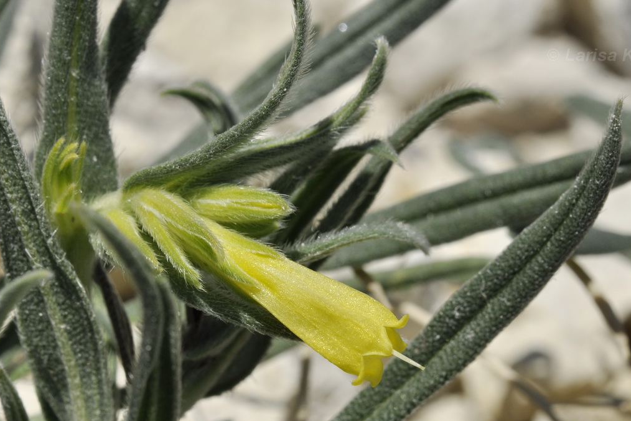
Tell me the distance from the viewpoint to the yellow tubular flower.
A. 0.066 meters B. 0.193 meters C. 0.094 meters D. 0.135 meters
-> D
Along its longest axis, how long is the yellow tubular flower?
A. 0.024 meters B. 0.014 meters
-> A
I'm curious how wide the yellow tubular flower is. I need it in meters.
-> 0.007 meters.
